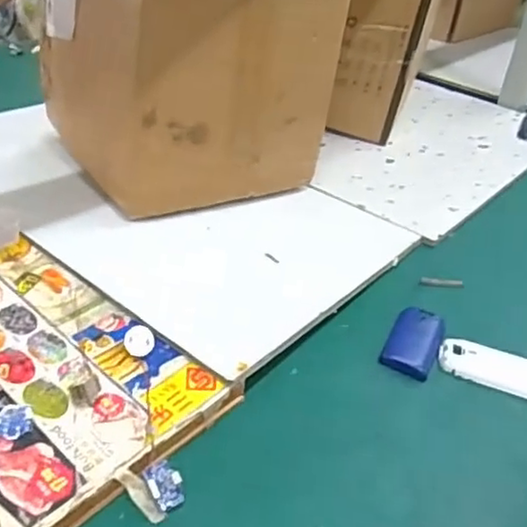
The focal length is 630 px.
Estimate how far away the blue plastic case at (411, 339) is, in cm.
60.6
